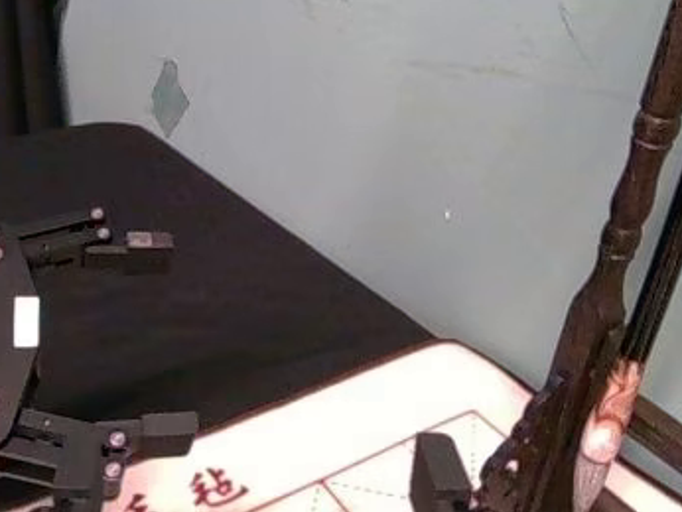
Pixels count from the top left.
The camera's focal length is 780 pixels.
So how far away from us is the spot at pixel (294, 81) in this picture (centimeters)? Round it.
54

So how far away from us is the spot at pixel (336, 190) in this picture (centimeters)? Round it.
53

So how far away from us is the spot at pixel (623, 314) in this picture (centimeters)? Round it.
28

So how far away from us is the spot at pixel (556, 99) in this picture (centimeters)? Round it.
40

